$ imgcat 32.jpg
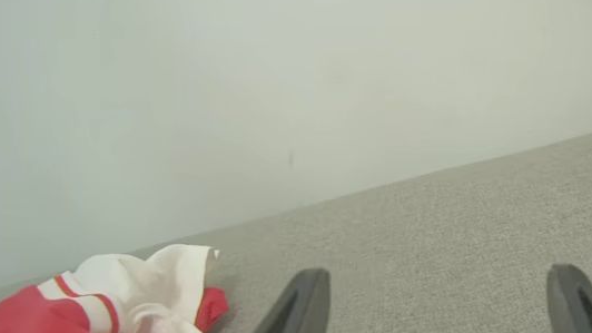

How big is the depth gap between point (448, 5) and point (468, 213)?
214 millimetres.
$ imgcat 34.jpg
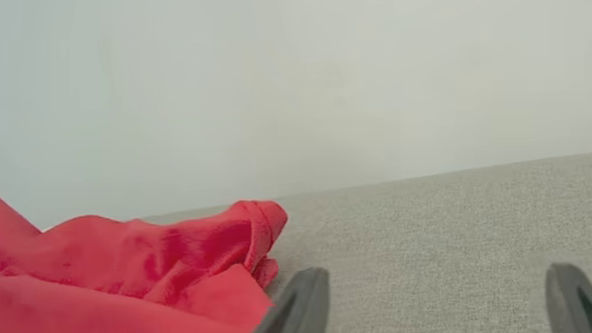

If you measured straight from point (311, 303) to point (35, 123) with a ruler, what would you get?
712 millimetres.
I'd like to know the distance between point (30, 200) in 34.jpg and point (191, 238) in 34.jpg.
538 millimetres.
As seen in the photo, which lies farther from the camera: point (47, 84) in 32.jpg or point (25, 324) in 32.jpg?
Point (47, 84) in 32.jpg.
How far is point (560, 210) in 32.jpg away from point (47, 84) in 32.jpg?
553 millimetres.
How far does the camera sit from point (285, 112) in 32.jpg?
634 millimetres.
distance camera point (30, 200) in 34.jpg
794 millimetres.
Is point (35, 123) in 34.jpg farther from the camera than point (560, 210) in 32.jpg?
Yes.
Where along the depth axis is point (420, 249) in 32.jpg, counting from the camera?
327 millimetres.
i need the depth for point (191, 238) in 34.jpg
325 millimetres.
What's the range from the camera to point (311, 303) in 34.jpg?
103 millimetres.
